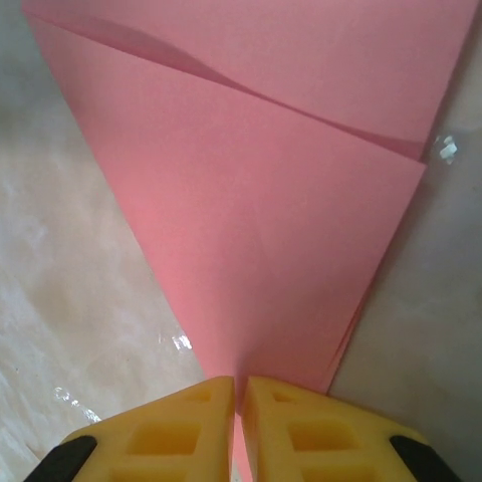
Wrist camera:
1. I need the offset from my fingertips to the thin pink-red paper sheet seen at column 257, row 130 along my own left/right, up/down and forward/back axes.
A. 0.1 inches to the right, 2.4 inches up, 0.2 inches forward
B. 0.1 inches to the right, 2.4 inches down, 0.2 inches forward
A. 0.1 inches to the right, 2.4 inches up, 0.2 inches forward
